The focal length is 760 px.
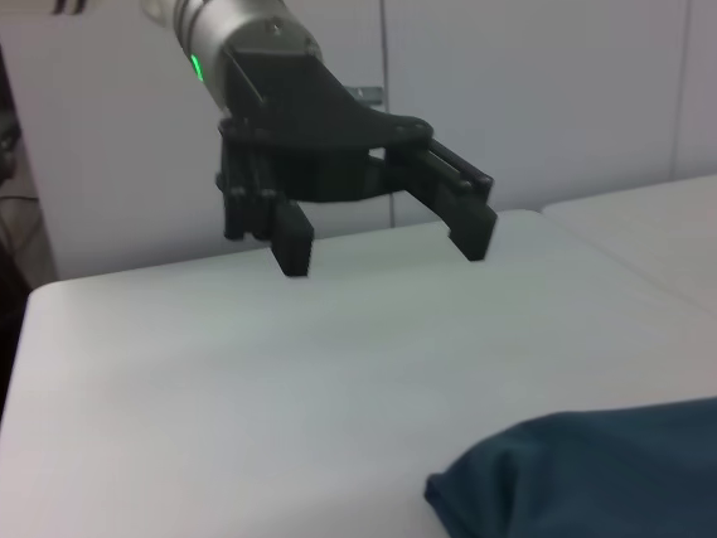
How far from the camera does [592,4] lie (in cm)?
87.8

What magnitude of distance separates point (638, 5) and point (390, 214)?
37.1 cm

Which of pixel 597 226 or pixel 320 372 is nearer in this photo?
pixel 320 372

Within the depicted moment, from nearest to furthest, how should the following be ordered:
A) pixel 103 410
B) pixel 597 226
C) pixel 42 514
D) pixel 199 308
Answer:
pixel 42 514 → pixel 103 410 → pixel 199 308 → pixel 597 226

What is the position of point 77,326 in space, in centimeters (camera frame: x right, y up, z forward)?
(-26.4, -5.5, 72.0)

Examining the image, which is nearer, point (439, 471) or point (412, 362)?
point (439, 471)

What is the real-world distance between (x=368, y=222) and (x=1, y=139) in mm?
869

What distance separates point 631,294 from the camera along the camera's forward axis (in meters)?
0.720

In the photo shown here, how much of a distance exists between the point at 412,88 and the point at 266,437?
0.476m

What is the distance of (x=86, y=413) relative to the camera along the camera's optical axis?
0.585 meters

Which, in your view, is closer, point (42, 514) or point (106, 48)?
point (42, 514)

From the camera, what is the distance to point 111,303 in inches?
30.17

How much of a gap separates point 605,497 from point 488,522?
0.076 metres

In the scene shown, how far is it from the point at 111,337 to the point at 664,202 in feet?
2.164

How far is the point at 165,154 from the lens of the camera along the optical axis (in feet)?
2.720

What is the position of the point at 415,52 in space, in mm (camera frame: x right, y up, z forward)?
(63, 241, 852)

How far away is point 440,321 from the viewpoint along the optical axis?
2.257 feet

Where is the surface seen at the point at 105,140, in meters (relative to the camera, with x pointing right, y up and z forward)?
(-0.267, 0.136, 0.808)

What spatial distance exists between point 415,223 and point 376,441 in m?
0.444

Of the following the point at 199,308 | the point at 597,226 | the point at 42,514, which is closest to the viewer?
the point at 42,514

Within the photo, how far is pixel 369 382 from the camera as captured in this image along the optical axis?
0.604 metres

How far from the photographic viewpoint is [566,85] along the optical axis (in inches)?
35.94

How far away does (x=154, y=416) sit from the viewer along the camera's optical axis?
22.69 inches
